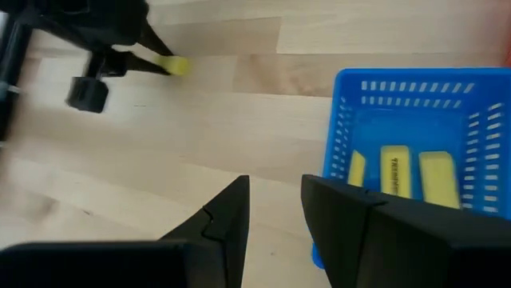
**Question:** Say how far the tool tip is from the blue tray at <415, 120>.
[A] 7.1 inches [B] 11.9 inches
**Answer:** [A]

